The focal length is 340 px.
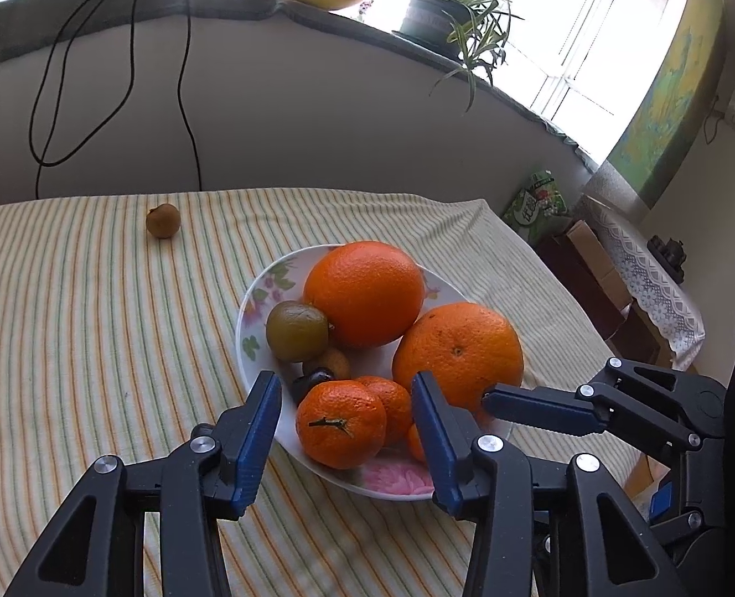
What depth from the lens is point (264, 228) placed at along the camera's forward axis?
0.890 ft

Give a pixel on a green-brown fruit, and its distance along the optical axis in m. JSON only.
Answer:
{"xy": [297, 331], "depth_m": 0.158}

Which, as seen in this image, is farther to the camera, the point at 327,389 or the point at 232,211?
the point at 232,211

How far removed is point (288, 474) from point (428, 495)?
0.07 meters

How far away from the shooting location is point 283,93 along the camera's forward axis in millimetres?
366

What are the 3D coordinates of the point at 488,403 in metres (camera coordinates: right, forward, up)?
(0.054, 0.139, -0.046)

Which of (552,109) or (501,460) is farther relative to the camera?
(552,109)

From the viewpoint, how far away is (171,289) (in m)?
0.19

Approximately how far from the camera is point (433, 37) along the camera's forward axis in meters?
0.44

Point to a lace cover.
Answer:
(640, 278)

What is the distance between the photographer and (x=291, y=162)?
45.4cm

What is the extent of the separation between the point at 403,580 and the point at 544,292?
36.0 centimetres

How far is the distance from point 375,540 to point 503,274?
0.33m

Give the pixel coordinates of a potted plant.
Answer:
[441, 13]

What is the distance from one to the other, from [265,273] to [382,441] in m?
0.12

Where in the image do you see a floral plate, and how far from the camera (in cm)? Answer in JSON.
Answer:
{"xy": [254, 305], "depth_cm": 17.6}

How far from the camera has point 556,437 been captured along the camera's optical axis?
23.2 centimetres

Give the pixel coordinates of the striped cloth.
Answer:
(48, 339)

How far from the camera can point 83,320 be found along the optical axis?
5.89 inches

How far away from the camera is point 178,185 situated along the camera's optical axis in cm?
38.5

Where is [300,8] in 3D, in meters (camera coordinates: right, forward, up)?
(-0.072, 0.287, 0.343)

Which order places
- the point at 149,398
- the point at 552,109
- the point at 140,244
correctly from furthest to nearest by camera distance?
the point at 552,109
the point at 140,244
the point at 149,398
